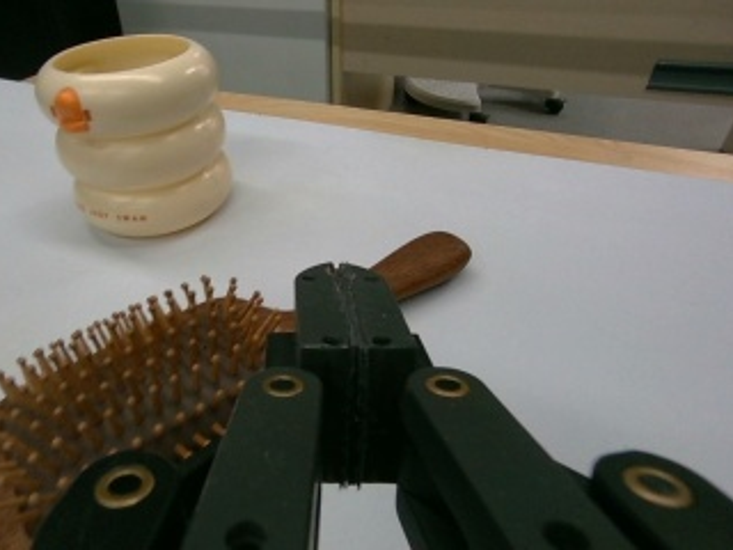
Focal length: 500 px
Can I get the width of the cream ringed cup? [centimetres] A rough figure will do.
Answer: 10 cm
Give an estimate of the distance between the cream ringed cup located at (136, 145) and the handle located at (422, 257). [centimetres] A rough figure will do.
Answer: 16 cm
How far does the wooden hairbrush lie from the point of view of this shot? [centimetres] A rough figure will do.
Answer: 12 cm
